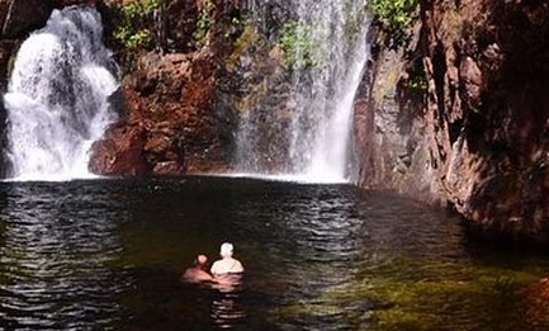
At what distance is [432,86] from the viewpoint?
27212mm

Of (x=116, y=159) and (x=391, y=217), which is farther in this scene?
(x=116, y=159)

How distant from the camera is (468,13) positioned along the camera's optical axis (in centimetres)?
2080

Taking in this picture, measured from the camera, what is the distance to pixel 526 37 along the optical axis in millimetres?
18491

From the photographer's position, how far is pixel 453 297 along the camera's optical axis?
14.2m

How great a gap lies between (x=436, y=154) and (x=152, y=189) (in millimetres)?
12090

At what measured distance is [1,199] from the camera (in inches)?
1100

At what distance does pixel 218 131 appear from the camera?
44418 mm

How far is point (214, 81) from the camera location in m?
44.6

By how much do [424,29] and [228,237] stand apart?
41.2ft

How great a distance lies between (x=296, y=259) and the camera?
17736mm

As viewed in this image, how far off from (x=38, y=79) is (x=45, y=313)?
1265 inches

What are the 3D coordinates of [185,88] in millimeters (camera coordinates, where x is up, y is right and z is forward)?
(4547, -5216, 43970)

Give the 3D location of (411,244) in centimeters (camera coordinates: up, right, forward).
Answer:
(-193, 337, 1969)

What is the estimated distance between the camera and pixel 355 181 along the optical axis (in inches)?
1422

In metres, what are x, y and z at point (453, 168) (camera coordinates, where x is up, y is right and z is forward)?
(-0.04, 5.55, 24.70)

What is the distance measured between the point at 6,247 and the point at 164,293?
6.02 m

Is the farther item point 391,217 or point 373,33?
point 373,33

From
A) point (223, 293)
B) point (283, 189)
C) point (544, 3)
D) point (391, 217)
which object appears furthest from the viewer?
point (283, 189)

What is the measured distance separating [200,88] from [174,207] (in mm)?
18917

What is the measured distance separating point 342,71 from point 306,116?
325 centimetres

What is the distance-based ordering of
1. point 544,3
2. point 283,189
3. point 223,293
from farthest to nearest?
1. point 283,189
2. point 544,3
3. point 223,293

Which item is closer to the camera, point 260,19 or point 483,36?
point 483,36
